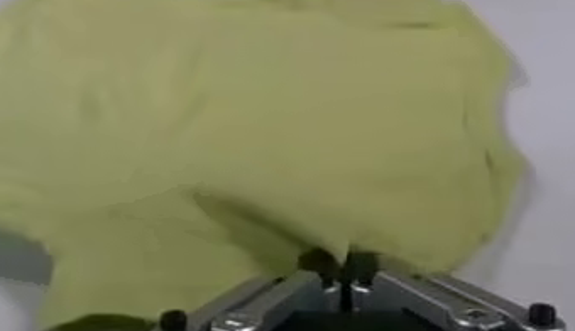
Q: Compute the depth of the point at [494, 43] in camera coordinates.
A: 47.1 centimeters.
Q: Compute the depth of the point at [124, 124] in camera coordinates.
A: 38.8 centimeters.
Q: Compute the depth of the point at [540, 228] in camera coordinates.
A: 30.4 centimeters.
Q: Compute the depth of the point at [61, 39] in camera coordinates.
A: 49.7 centimeters.
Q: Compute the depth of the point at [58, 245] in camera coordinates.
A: 27.2 centimeters.
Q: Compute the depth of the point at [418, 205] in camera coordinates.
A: 30.9 centimeters.
